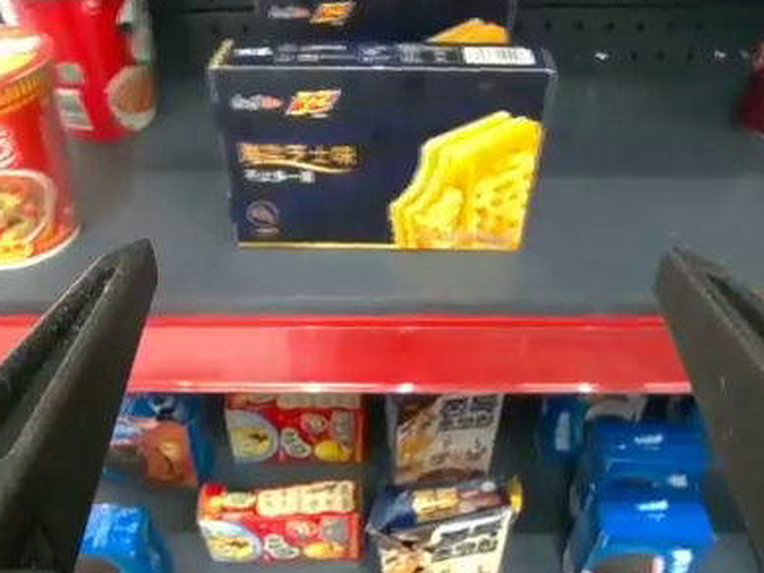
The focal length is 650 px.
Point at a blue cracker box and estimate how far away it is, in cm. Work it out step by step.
Pixel: (382, 134)
Opposite edges: (222, 144), (539, 147)
Size in the image = √((539 - 222)² + (147 - 144)²) = 317 px
Physical size ≈ 15.2 cm
Distance = focal length · physical size / size in the image = 650 · 15.2 / 317 = 31.2 cm
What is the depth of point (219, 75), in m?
0.288
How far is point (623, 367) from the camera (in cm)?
31.7
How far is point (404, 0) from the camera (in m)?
0.387
